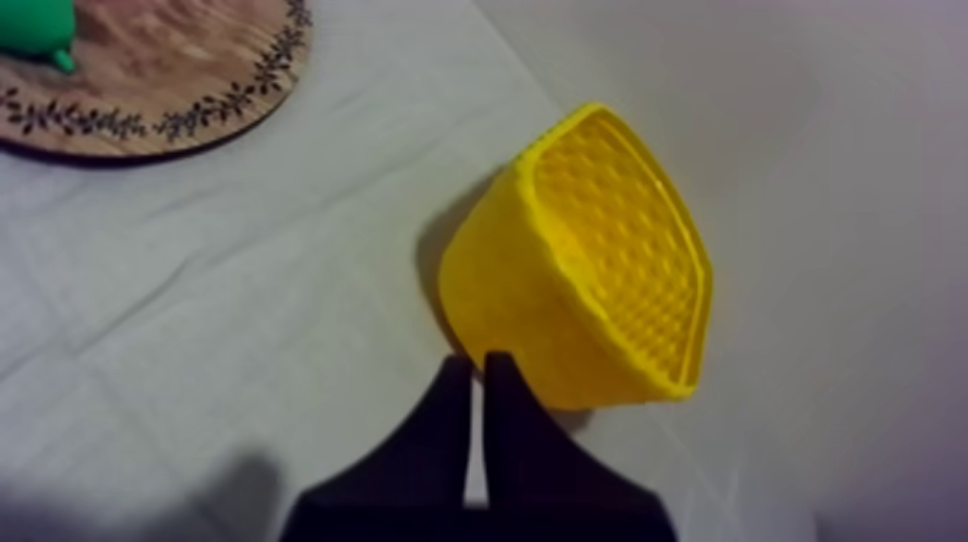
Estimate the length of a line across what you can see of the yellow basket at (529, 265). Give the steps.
Physical size: about 15.6 cm
Edges: (501, 175), (668, 398)
Apparent size = sqrt((668 - 501)^2 + (398 - 175)^2) = 279 px
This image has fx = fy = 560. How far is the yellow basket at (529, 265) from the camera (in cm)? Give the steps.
Depth = focal length * physical size / apparent size = 560 * 15.6 / 279 = 31.3 cm
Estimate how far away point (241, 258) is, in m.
0.268
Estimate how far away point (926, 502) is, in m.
0.644
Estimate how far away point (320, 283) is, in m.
0.299
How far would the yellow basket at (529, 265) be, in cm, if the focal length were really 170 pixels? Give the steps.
Depth = focal length * physical size / apparent size = 170 * 15.6 / 279 = 9.5 cm
